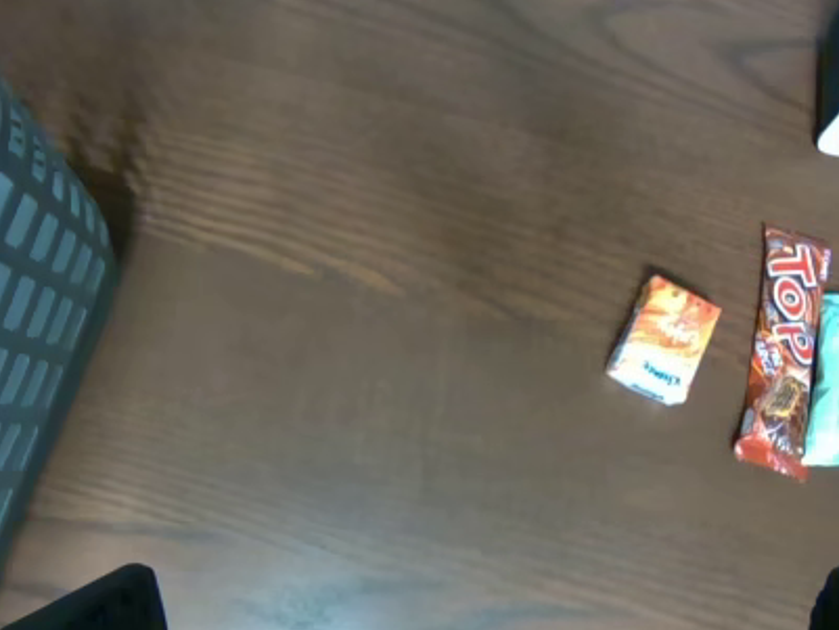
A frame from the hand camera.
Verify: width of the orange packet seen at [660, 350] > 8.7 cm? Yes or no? No
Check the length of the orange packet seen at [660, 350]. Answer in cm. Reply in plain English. Roughly 8 cm at its longest.
